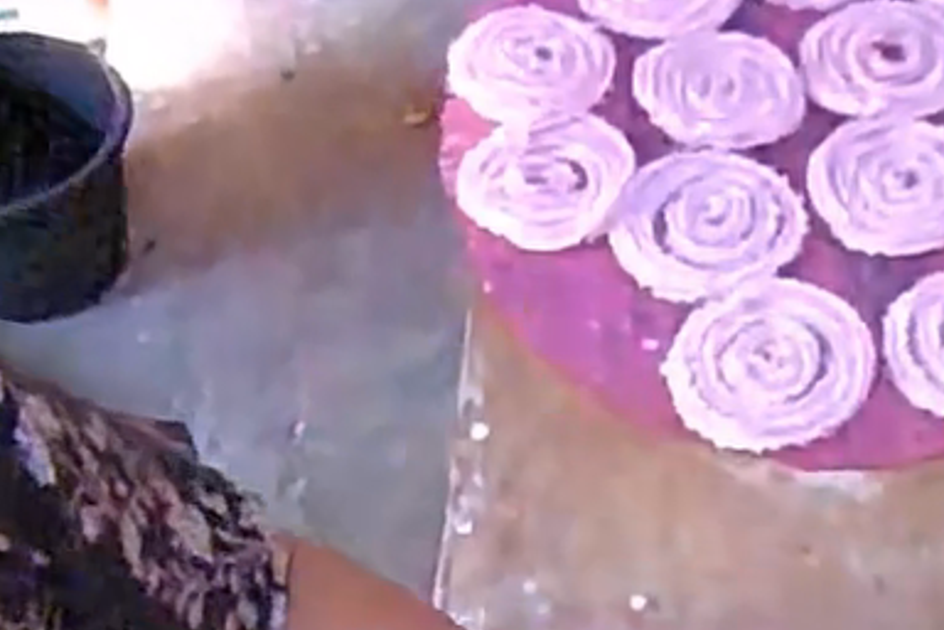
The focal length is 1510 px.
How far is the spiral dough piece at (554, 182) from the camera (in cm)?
66.2
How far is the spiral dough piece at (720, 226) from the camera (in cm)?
63.8
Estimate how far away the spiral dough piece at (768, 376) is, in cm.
59.1
